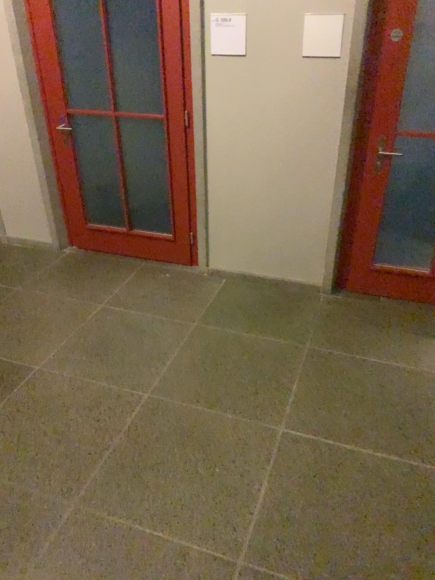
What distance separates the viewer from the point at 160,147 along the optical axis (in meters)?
3.33

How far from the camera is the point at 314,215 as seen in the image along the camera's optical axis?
3184 millimetres

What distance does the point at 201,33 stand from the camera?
2.84 m

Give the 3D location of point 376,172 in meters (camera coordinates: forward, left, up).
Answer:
(2.98, -0.98, 0.69)

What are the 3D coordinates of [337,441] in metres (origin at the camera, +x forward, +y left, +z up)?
(2.26, -0.57, -0.74)

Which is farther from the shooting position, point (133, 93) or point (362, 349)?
point (133, 93)

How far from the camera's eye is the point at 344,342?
9.50 feet

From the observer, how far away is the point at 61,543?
1861 mm

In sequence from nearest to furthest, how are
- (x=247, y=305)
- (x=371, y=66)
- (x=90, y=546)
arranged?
(x=90, y=546) → (x=371, y=66) → (x=247, y=305)

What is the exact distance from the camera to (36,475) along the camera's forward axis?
2.12 metres

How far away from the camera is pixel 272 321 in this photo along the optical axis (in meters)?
3.09

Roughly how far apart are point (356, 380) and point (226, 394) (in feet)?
2.31

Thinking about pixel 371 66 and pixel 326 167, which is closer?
pixel 371 66

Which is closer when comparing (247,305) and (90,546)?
(90,546)

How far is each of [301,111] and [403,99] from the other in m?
0.57

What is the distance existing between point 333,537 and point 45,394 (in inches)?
61.9

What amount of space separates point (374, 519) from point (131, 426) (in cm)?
116

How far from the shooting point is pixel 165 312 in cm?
321

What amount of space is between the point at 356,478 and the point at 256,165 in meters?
1.95

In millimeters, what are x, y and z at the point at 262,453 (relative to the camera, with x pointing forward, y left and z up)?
(2213, -212, -777)

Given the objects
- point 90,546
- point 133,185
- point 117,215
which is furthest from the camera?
point 117,215

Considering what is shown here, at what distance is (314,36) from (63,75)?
2.05m

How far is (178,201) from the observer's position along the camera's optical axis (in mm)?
3480
